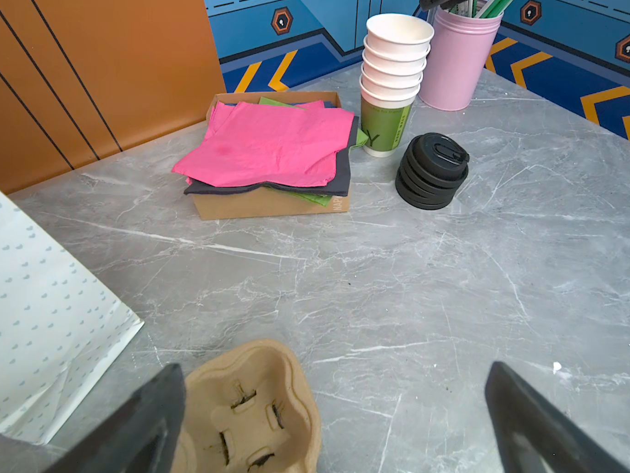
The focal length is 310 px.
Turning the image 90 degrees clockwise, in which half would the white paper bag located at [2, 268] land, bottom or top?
top
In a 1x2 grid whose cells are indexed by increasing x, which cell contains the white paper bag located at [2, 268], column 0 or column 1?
column 0
